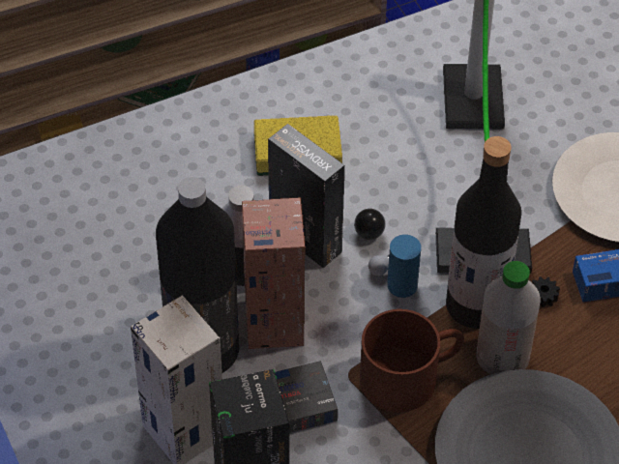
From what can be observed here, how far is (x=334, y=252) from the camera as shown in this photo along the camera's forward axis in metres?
2.322

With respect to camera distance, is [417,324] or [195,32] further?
[195,32]

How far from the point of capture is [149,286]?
230.6 cm

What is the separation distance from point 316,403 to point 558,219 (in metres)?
0.430

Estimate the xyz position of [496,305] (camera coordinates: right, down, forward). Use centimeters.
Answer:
(21.5, 8.5, 213.2)

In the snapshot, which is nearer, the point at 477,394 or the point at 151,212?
the point at 477,394

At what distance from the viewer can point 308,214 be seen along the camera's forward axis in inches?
89.24

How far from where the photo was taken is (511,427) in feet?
7.146

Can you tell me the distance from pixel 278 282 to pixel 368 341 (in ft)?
0.453

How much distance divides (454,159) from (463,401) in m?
0.386

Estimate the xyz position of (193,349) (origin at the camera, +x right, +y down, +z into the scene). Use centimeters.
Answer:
(-12.5, 12.7, 199.9)

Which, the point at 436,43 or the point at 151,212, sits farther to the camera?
the point at 436,43

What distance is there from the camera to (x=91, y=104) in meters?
3.445

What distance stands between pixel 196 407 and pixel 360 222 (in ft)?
1.232

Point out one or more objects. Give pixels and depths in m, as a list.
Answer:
- gear [548, 290]: 2.287 m
- cylinder [403, 266]: 2.246 m

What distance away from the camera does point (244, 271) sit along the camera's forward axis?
2265mm

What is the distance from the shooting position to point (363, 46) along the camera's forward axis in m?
2.556

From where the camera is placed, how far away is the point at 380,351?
224.3cm
